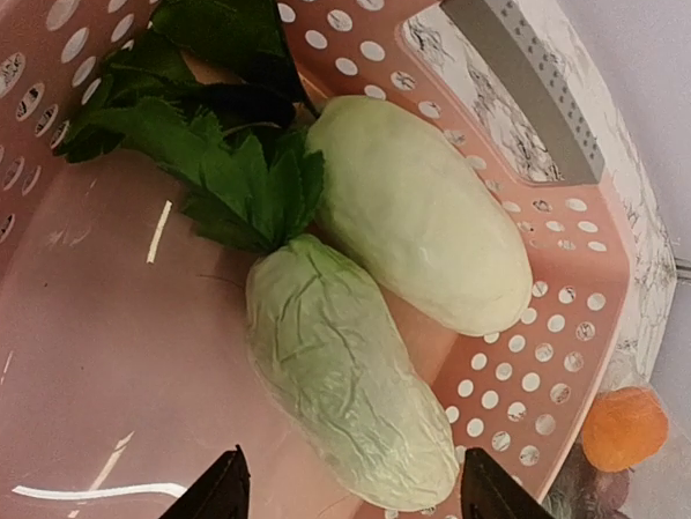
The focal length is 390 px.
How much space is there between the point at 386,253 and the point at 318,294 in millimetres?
28

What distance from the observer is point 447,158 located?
12.0 cm

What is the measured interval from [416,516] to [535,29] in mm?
310

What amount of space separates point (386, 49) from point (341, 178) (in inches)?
1.73

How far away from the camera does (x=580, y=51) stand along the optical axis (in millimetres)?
257

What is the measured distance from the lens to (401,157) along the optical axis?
0.371 ft

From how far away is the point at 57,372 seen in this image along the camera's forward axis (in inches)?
4.12

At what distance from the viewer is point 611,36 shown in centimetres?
25.9

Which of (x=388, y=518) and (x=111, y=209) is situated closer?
(x=111, y=209)

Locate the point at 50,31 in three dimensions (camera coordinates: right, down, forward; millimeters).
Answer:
(-52, -40, 47)

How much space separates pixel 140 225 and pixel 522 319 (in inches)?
6.68

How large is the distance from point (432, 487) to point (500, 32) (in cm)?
15.3

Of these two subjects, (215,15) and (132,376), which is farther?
(132,376)

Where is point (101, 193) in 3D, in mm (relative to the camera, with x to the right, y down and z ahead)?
(-79, -22, 109)

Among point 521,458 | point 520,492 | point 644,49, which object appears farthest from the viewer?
point 644,49

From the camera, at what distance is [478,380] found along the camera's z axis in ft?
0.575

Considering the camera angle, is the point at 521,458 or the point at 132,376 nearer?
the point at 132,376

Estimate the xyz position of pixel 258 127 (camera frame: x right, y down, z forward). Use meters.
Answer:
(-0.026, -0.040, 0.111)

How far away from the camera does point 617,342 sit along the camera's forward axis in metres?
0.359

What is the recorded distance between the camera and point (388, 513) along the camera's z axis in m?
0.167

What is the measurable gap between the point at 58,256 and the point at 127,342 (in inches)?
1.49

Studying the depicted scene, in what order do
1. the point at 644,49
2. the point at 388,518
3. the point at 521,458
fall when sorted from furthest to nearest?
the point at 644,49 > the point at 388,518 > the point at 521,458

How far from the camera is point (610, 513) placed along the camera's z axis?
0.225m
